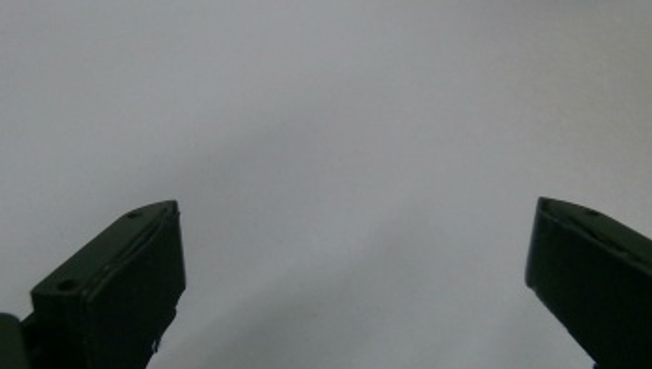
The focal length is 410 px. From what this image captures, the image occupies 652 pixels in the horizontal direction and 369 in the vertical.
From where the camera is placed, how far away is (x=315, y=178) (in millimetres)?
168

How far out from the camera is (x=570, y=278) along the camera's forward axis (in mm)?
81

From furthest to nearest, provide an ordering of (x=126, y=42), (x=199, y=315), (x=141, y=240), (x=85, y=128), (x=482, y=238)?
(x=126, y=42) → (x=85, y=128) → (x=482, y=238) → (x=199, y=315) → (x=141, y=240)

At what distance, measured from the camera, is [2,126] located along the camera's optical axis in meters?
0.174

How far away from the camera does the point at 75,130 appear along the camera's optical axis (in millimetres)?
176

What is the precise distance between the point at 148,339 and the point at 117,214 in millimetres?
92

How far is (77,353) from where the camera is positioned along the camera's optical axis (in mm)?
59

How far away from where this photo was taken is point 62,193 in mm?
156

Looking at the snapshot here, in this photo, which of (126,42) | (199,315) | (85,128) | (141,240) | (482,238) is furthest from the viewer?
(126,42)

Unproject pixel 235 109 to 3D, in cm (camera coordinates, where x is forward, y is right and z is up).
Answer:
(18.9, -4.3, 3.5)

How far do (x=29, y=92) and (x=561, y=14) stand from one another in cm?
29.8

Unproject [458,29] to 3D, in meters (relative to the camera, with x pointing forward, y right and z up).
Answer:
(0.238, 0.076, 0.089)

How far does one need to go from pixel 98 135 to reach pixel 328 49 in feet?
0.399

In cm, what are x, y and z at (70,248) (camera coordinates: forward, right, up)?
(14.3, -9.3, -2.3)

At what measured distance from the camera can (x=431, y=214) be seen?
16.2 centimetres

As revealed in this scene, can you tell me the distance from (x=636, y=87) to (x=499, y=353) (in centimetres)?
17.1

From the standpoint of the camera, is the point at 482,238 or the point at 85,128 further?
the point at 85,128

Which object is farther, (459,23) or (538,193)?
(459,23)

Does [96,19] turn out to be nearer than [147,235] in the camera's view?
No

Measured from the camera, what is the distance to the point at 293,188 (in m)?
0.165

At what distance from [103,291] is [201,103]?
14.1cm

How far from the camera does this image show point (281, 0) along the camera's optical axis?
0.245m

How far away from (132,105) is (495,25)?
0.206 metres
